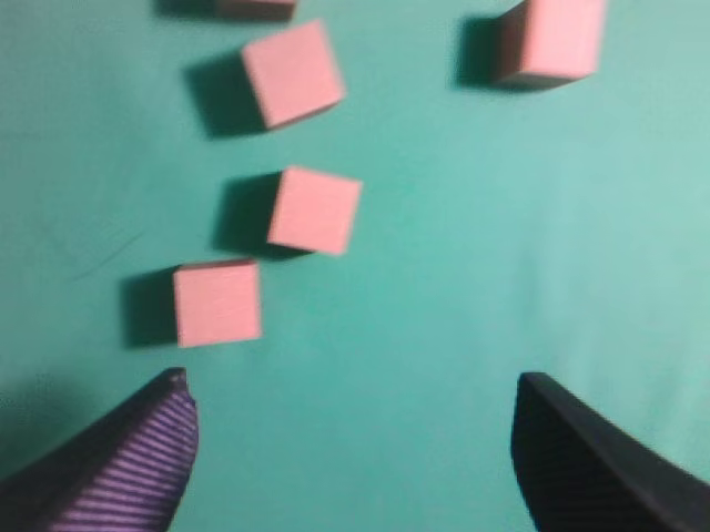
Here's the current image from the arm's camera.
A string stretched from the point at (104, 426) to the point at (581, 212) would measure 244 millimetres.
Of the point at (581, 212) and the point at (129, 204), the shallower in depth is the point at (129, 204).
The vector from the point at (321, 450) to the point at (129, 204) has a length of 143 millimetres.
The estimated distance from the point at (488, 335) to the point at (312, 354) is 88 millimetres.
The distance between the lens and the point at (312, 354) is 254 millimetres.
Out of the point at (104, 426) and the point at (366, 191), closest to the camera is the point at (104, 426).
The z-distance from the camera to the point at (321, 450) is 261 millimetres.
